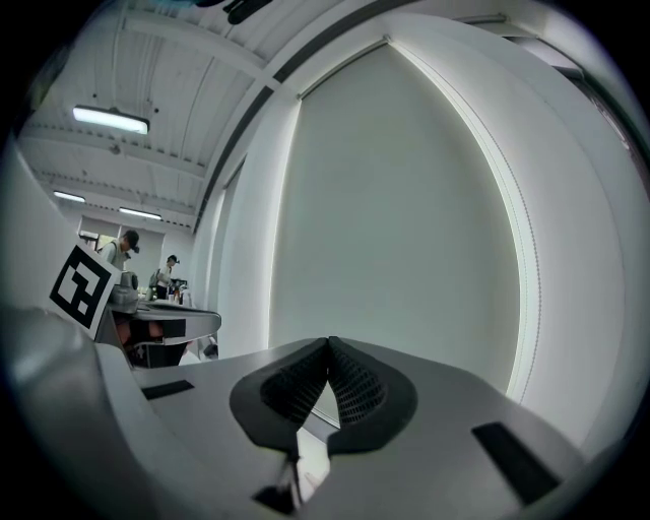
- camera range to the spot at x=230, y=326 (cm): 54.9
- depth at the spot at x=416, y=214 (cm): 30.7
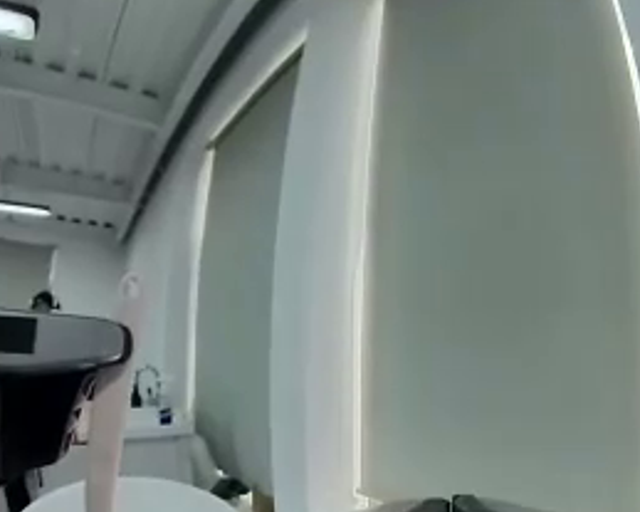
- camera range to the spot at x=144, y=134 (cm): 342.6
- depth at the spot at x=233, y=288 (cm): 211.4
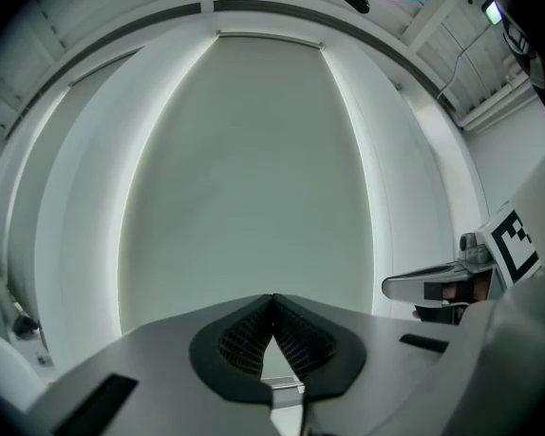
- camera range to the spot at x=329, y=298 (cm): 35.7
- depth at the spot at x=152, y=262 (cm): 31.3
